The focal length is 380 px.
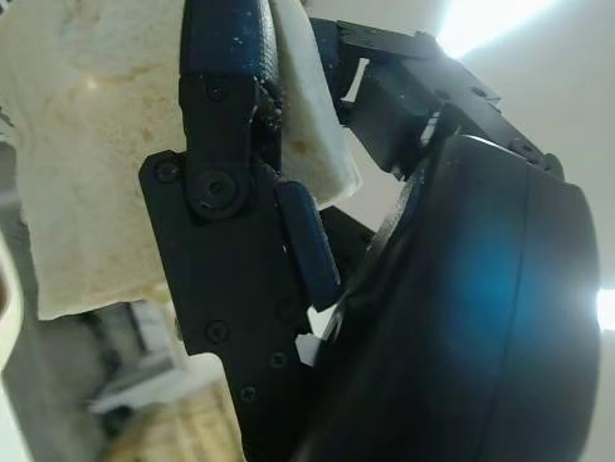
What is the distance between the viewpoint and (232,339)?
0.244 feet

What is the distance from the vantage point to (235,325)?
2.93 inches

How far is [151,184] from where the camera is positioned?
3.06 inches

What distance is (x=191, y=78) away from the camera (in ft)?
0.255

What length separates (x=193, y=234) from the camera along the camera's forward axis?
0.251 feet

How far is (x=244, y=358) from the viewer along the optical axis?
7.4cm

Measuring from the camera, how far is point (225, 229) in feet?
0.250

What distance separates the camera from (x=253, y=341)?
0.074 metres

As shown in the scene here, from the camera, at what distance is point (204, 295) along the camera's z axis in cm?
7.5
